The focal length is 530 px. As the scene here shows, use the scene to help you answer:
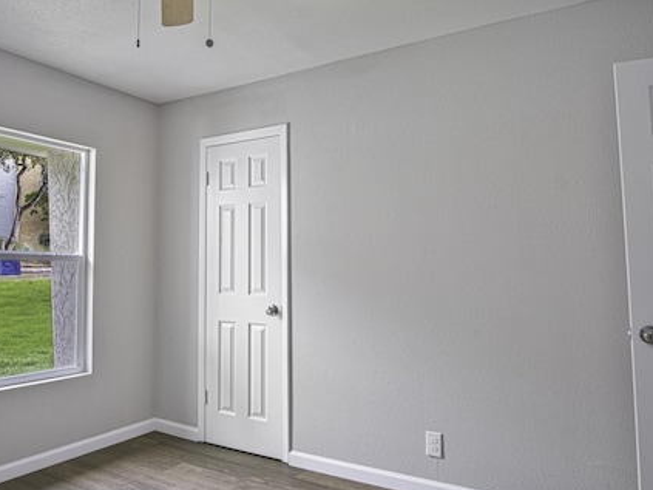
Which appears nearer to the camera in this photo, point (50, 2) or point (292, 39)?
point (50, 2)

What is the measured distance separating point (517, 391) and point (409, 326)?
2.10 ft

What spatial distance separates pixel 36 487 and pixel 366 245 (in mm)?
2415

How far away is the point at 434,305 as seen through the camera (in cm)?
314

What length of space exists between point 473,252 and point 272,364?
1.51 metres

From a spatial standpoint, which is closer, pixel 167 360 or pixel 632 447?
pixel 632 447

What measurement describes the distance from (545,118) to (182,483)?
114 inches

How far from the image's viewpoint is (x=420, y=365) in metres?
3.16

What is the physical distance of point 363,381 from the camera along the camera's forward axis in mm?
3312

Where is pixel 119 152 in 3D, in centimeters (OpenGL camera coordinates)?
(-157, 70, -385)

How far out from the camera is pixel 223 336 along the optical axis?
3.84 meters

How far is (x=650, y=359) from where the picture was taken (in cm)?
241

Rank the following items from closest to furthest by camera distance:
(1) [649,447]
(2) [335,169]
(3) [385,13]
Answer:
1. (1) [649,447]
2. (3) [385,13]
3. (2) [335,169]

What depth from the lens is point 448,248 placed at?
123 inches

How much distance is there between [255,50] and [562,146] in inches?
71.4

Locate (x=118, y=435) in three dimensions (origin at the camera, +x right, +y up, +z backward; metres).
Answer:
(-1.52, -1.38, -3.76)

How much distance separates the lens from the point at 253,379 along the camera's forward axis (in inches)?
145

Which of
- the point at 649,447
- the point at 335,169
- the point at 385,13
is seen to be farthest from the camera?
the point at 335,169

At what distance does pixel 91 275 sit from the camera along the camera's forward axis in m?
3.63

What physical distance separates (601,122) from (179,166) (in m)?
2.84

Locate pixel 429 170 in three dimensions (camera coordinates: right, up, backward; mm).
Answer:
(590, 436, -3180)

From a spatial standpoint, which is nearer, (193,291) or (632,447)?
(632,447)

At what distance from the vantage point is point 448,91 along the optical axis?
3.14 m
